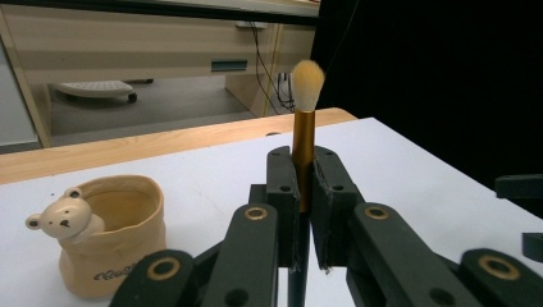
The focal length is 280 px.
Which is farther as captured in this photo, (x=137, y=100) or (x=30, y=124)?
(x=137, y=100)

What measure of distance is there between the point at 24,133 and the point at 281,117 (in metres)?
1.21

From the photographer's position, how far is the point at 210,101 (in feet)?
6.33

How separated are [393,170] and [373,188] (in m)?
0.08

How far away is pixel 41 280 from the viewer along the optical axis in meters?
0.24

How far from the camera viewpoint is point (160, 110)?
67.66 inches

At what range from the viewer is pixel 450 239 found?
353 mm

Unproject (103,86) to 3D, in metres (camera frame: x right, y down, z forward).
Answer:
(-0.977, -0.391, 1.599)

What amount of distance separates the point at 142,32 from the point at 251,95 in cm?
79.2

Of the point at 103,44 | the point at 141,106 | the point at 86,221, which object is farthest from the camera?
the point at 141,106

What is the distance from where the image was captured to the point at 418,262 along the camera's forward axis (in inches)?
2.13

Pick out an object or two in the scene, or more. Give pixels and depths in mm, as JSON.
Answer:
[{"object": "bear cup", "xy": [105, 233], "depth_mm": 196}]

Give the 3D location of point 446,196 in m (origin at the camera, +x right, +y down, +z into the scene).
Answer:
(0.271, 0.066, 0.429)

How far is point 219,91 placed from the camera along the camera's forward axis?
6.841 ft

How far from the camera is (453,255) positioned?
0.33 m

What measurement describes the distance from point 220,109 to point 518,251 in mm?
1692

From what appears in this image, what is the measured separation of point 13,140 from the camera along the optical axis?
3.816ft

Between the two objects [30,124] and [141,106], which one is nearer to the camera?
[30,124]
